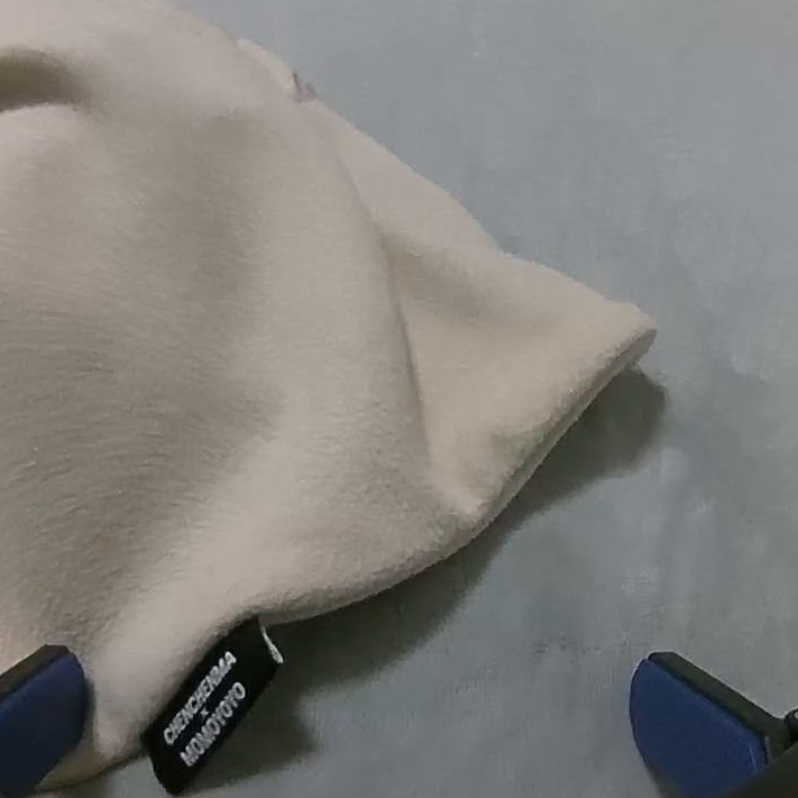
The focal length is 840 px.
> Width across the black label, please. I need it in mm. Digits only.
12
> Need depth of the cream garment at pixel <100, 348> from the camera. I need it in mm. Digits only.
151
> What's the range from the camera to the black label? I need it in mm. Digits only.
136
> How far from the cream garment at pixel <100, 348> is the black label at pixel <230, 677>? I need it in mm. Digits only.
65
